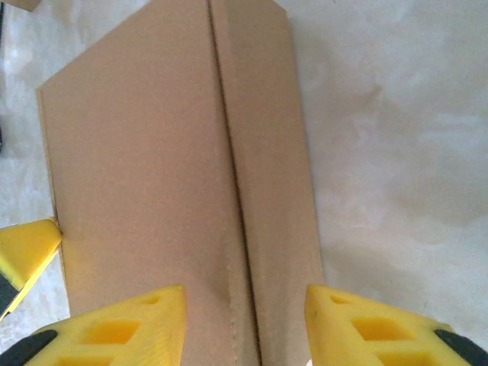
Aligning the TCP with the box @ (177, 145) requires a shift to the left.
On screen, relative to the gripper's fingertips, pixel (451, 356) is lower.
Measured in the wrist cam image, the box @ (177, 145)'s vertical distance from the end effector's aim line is 0.038 metres up.
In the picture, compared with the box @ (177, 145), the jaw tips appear lower.
